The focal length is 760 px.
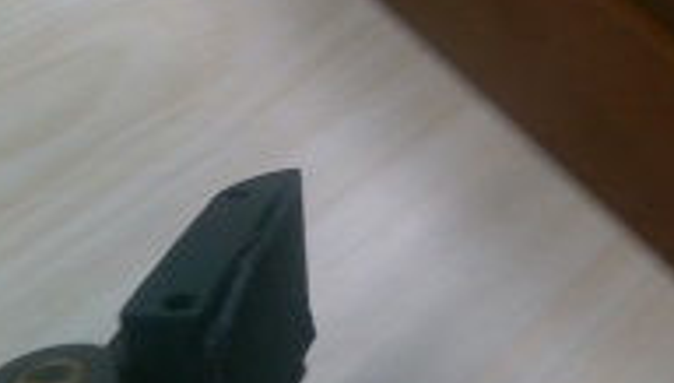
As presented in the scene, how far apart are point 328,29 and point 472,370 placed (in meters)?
0.087

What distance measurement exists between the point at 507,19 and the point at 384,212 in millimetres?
48

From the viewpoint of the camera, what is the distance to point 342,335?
0.492ft

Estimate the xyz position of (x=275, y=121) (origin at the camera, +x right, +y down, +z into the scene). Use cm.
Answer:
(-1.3, -1.6, 17.2)

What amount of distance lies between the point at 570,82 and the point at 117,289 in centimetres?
9.8

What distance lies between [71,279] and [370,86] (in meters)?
0.075

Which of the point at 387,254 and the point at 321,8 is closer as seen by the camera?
the point at 387,254

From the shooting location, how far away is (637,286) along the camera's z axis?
0.511 feet

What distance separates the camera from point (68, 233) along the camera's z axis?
0.159 meters

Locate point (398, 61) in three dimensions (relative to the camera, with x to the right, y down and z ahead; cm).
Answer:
(1.5, -3.1, 18.1)

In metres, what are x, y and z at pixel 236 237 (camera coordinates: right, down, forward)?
(-0.010, 0.005, 0.084)

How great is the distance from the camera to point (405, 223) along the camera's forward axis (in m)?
0.161

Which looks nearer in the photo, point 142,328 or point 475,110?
point 142,328

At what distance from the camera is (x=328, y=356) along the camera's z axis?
148 mm

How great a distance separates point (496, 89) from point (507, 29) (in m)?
0.018

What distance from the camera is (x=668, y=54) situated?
4.98 inches

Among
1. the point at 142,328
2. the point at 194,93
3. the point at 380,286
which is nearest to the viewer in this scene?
the point at 142,328

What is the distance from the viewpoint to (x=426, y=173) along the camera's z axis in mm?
167

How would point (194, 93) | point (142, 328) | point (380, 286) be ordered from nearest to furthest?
point (142, 328)
point (380, 286)
point (194, 93)

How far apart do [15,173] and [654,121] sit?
0.419 feet

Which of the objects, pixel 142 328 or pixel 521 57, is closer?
pixel 142 328

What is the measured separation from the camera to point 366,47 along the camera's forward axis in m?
0.183

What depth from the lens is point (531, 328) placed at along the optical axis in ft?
0.496
